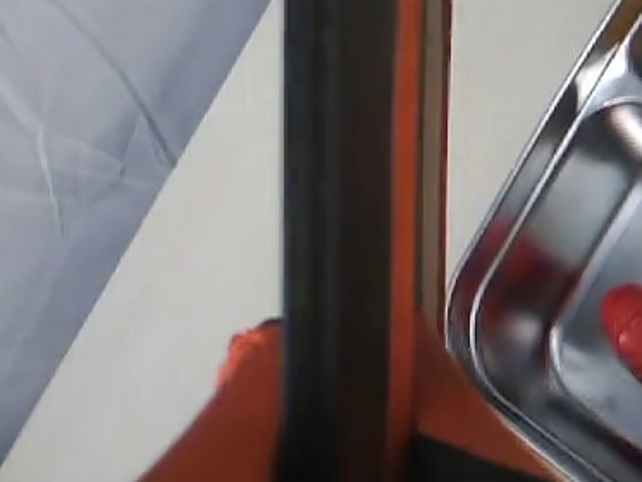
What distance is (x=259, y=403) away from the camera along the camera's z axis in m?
0.092

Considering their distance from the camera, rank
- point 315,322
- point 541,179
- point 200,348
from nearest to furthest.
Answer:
point 315,322 < point 541,179 < point 200,348

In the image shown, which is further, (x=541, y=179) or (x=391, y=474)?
(x=541, y=179)

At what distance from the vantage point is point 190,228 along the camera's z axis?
56.5cm

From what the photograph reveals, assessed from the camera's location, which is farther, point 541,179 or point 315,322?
point 541,179

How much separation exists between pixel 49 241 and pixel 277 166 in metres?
0.209

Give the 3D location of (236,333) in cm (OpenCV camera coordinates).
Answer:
(-4.9, 5.3, 49.9)

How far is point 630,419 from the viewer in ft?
1.081

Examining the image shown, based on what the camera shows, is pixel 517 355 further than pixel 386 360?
Yes

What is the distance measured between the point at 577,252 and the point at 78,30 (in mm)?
390

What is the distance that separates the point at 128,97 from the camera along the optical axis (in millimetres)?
627

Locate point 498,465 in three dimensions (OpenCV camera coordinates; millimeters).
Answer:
(16, 21, 81)

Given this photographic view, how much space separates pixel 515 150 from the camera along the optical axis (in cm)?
41.1

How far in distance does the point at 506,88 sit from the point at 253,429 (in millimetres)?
369

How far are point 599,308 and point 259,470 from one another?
0.969 ft

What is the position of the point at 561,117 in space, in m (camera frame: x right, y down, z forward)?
(0.096, -0.049, 0.332)

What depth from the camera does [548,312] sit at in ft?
1.169

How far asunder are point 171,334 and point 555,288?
0.875 ft

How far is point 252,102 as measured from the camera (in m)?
0.569

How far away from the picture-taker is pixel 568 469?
27.7 centimetres

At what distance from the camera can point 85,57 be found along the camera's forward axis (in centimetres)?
59.5

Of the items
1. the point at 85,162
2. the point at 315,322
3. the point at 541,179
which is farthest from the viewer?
the point at 85,162

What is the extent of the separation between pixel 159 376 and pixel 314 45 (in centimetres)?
48.4
